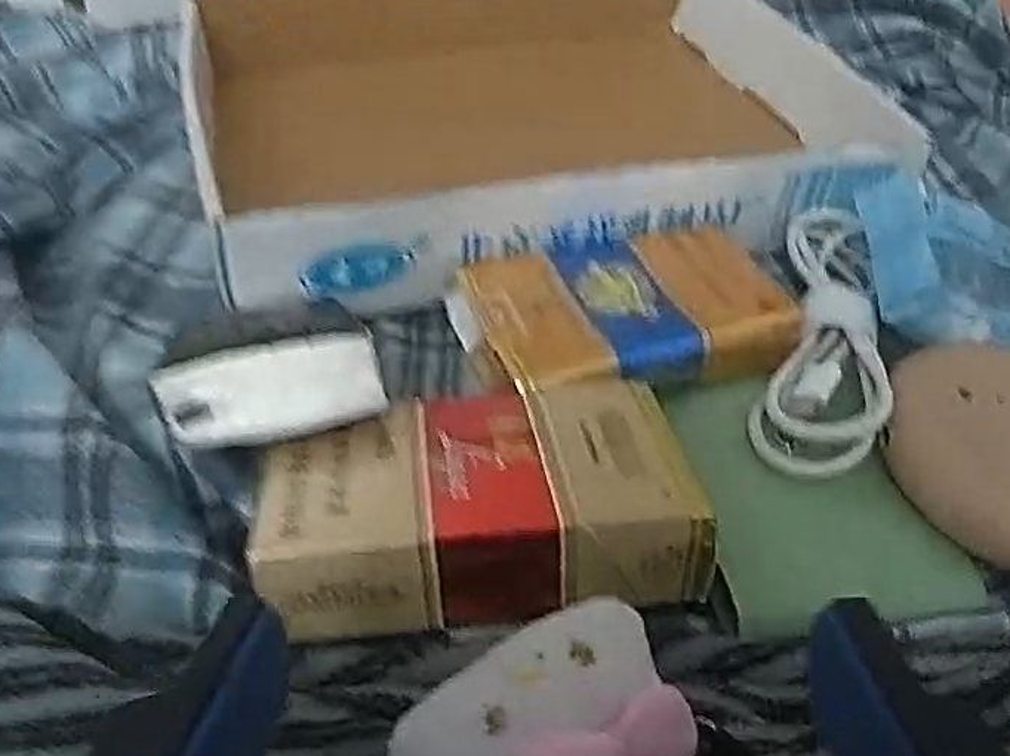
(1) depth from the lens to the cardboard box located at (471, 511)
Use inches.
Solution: approximately 7.0 inches
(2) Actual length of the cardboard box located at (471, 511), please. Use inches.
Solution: approximately 3.6 inches
